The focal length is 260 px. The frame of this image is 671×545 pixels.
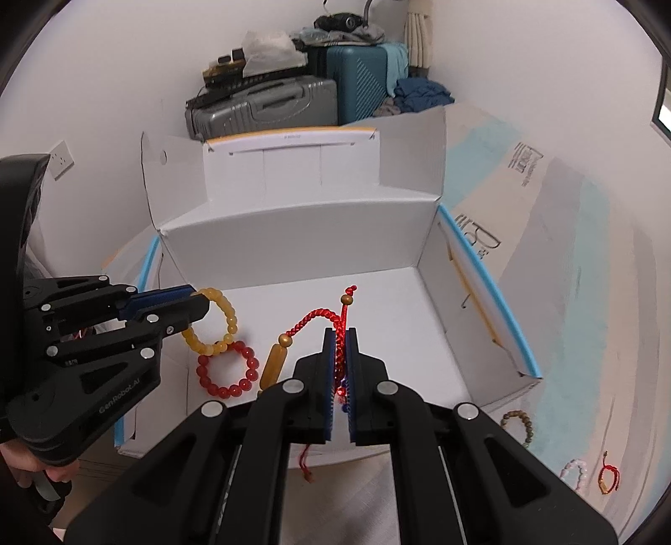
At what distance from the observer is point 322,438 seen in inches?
2.61

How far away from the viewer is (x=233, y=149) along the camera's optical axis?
410 mm

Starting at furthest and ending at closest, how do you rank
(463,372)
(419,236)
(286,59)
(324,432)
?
(286,59), (419,236), (463,372), (324,432)

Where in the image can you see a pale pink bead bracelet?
(575, 474)

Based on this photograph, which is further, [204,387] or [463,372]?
[463,372]

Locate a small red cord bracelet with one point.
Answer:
(608, 478)

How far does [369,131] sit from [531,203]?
17.82 inches

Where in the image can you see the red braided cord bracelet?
(327, 313)

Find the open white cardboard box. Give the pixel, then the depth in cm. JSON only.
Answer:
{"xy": [294, 247], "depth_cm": 30.4}

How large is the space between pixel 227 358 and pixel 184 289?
0.489 feet

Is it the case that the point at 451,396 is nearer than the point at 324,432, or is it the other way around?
the point at 324,432

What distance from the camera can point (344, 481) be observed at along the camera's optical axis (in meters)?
0.198

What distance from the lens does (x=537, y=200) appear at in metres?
0.535

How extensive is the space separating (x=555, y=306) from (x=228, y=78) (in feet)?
3.101

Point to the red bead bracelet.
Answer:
(229, 371)

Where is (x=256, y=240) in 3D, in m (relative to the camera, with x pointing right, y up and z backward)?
(-0.098, 0.037, -0.281)

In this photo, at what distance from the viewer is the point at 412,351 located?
0.292 metres

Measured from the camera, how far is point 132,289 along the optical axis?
122mm

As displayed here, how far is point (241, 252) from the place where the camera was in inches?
11.43

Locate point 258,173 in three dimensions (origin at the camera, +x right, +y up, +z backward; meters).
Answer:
(-0.157, 0.185, -0.441)

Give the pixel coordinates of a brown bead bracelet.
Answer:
[520, 426]

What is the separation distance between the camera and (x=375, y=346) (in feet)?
0.972

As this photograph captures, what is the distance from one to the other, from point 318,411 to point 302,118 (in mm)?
794
